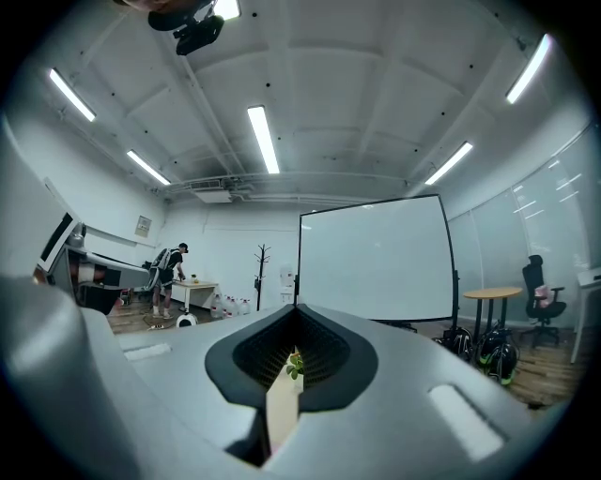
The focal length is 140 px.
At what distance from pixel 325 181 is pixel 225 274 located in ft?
10.933

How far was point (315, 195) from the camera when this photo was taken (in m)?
2.922

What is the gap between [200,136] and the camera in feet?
6.850

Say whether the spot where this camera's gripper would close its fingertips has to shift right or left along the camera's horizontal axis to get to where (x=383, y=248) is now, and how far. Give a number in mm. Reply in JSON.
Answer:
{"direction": "right", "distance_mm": 624}

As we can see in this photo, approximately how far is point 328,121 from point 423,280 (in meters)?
2.760

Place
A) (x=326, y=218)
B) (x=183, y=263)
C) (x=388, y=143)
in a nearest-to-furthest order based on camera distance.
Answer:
(x=326, y=218) < (x=388, y=143) < (x=183, y=263)

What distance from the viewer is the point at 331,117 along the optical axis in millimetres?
2043

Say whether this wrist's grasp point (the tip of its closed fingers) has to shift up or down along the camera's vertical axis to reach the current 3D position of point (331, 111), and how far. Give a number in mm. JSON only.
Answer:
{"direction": "up", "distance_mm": 2182}

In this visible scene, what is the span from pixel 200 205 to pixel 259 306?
333.9 cm

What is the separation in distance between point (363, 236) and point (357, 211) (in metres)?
0.216

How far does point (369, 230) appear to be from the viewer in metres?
1.006

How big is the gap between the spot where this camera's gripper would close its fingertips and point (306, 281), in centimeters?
110.5

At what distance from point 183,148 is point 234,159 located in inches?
46.30

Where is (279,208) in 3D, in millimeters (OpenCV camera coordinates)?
(-462, -689, 3530)

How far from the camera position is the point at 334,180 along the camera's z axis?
3.417 meters

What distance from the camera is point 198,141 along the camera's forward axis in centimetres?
218.1

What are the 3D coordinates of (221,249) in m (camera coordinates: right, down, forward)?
(-1.893, 0.350, 3.262)

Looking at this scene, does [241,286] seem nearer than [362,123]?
No

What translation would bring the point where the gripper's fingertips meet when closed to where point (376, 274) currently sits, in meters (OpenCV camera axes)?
(0.563, 0.221, 0.809)

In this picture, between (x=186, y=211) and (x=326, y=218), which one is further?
(x=186, y=211)

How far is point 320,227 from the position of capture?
1.213 m

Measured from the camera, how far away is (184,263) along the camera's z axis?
3.191 m

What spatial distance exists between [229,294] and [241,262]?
804mm

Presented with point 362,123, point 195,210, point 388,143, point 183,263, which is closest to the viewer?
point 362,123

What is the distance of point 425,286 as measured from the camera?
72.6 centimetres

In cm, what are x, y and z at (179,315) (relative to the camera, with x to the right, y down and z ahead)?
(-243.5, 165.4, 220.2)
